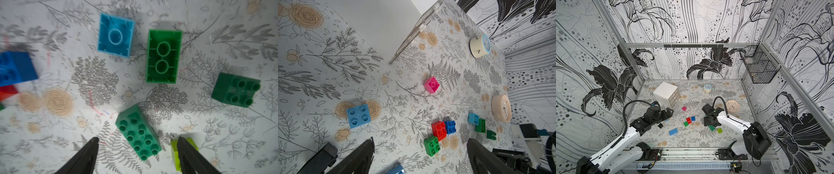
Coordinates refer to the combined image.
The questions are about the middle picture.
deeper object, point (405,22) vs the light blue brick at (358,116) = The light blue brick at (358,116).
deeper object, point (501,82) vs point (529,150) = Point (501,82).
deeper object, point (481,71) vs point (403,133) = Point (481,71).
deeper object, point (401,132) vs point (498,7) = Point (498,7).
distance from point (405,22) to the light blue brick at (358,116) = 15.7 cm.
